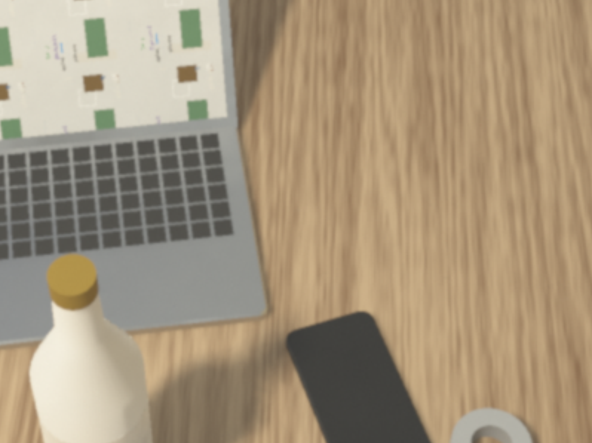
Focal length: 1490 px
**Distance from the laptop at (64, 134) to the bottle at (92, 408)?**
41 cm.

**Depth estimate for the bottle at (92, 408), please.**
96 cm.

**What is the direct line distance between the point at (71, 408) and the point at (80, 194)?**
36 cm.

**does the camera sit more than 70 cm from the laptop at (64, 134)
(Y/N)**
Y.

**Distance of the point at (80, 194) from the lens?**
128 cm.

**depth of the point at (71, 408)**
96 cm.

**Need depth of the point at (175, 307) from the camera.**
122 cm.

